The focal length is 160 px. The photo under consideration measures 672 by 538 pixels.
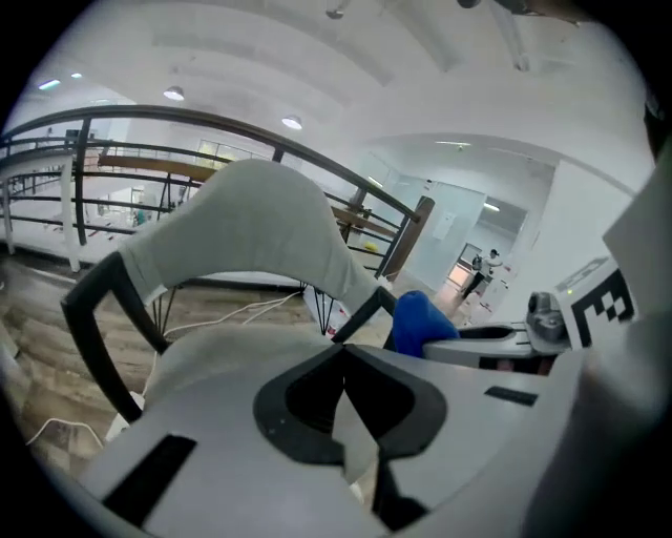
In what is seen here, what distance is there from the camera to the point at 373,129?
8.011ft

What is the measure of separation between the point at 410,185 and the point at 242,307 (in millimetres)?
4665

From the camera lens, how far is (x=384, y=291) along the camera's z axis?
0.344 metres

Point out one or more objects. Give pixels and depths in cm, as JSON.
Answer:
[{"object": "cloth", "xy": [419, 318], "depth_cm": 14.1}, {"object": "seat", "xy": [226, 352], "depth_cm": 25.3}]

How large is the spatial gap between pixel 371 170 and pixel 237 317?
434.0 centimetres

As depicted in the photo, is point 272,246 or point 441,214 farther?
point 441,214

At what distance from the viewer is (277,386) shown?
0.057 m

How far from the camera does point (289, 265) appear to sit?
16.17 inches

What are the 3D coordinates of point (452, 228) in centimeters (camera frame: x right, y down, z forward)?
(253.3, -91.6, 309.8)

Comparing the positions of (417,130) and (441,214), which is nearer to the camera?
(417,130)

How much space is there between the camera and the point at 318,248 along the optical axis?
409mm

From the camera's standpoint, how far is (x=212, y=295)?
835mm

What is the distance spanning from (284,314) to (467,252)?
5.174 meters

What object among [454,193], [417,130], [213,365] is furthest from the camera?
[454,193]

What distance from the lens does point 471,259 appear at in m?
3.887

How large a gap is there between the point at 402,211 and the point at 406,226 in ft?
0.936

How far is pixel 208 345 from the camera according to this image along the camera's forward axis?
247 millimetres

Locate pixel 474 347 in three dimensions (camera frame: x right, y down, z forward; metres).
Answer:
(0.110, 0.064, 0.099)
